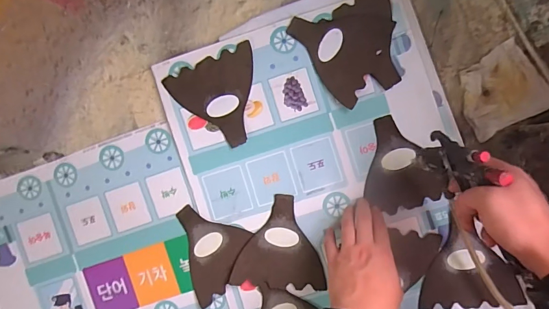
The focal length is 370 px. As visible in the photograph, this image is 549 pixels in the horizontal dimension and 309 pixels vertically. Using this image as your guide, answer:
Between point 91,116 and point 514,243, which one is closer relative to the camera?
point 514,243

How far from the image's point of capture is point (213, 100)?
0.55 metres

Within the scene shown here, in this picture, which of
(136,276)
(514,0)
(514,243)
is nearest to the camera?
(514,243)

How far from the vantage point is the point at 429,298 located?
53.1 centimetres

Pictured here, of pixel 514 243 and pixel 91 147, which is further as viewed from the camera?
pixel 91 147

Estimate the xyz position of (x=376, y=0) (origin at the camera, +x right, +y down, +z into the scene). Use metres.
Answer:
(0.147, -0.222, 0.534)

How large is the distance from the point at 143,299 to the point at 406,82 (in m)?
0.52

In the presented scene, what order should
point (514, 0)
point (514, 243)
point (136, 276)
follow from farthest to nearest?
point (136, 276), point (514, 0), point (514, 243)

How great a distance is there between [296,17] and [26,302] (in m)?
0.62

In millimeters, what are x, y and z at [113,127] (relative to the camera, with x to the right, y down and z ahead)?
(-250, -42, 573)

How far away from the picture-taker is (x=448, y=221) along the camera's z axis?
1.727ft

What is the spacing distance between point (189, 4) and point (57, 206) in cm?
38.1

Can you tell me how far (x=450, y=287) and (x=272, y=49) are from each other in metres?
0.43

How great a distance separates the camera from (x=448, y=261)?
1.721 feet

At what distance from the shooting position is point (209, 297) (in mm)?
565

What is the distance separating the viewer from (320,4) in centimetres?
54.0

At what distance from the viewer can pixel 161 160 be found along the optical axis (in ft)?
1.86

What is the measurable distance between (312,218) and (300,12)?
0.30 m

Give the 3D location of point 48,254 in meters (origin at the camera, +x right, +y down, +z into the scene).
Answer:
(-0.366, 0.161, 0.598)

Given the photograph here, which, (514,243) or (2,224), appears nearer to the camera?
(514,243)

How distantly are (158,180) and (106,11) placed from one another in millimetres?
250

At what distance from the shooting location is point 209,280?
0.56 meters

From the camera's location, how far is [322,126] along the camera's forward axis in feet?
1.79
